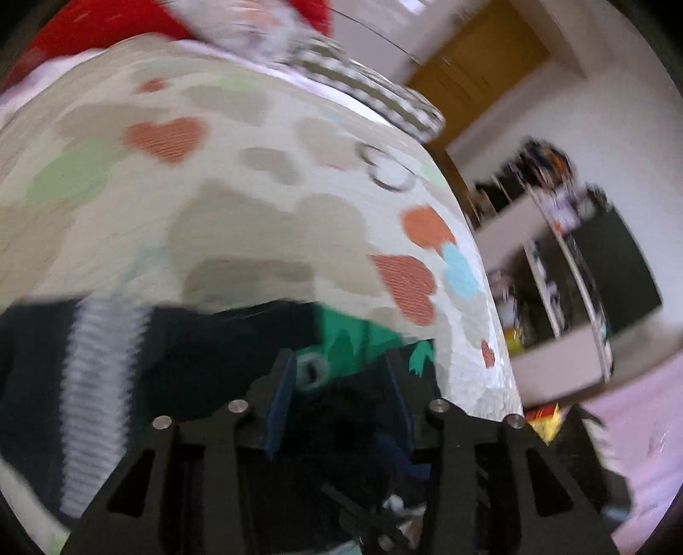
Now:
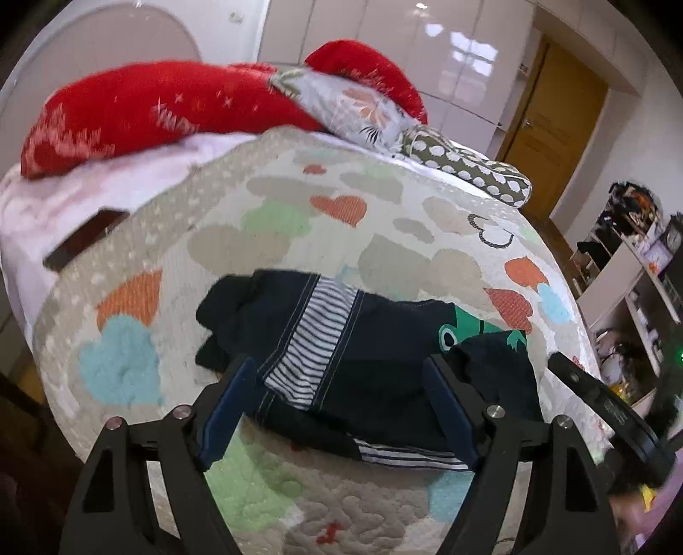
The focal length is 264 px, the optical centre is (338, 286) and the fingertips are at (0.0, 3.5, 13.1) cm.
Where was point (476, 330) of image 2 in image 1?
[356, 344]
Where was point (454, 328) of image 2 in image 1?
[321, 349]
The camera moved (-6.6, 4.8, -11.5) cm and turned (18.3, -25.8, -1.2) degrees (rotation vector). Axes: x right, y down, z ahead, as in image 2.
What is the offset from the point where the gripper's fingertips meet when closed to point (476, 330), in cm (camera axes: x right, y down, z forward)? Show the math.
Same point in image 1: (356, 344)
Lens distortion: large, but it mostly cancels out here
Corrected for the turn = (356, 344) rotated by (-18.3, 25.8, 1.2) degrees = (501, 465)
Disparity in y = 465 − 330 = 135 px
Pixels from centre = 465 − 286 = 179 px
Depth = (focal length × move down − pixels from centre × move ahead) ÷ disparity = (264 × 4.8 − 179 × (-11.5)) ÷ 135 = (1267.2 − (-2058.5)) ÷ 135 = 3325.7 ÷ 135 = 24.6 cm
Right of the camera ≈ 14.3 cm
Down from the camera ≈ 4.5 cm
Offset = (right, down, depth) − fingertips = (14.3, 4.5, 24.6) − (0.0, 3.5, 13.1) = (14.3, 1.0, 11.5) cm
If I closed now, would that point be between the fingertips? no
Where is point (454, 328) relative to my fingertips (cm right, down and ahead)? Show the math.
Same point in image 1: (321, 349)
Lens distortion: small
Corrected for the turn = (321, 349) rotated by (-18.3, 25.8, 1.2) degrees = (451, 462)
Disparity in y = 462 − 328 = 134 px
Pixels from centre = 462 − 286 = 176 px
Depth = (focal length × move down − pixels from centre × move ahead) ÷ disparity = (264 × 4.8 − 176 × (-11.5)) ÷ 134 = (1267.2 − (-2024)) ÷ 134 = 3291.2 ÷ 134 = 24.6 cm
Right of the camera ≈ 11.7 cm
Down from the camera ≈ 4.2 cm
Offset = (right, down, depth) − fingertips = (11.7, 4.2, 24.6) − (0.0, 3.5, 13.1) = (11.7, 0.7, 11.5) cm
If I closed now, would that point be between the fingertips? no
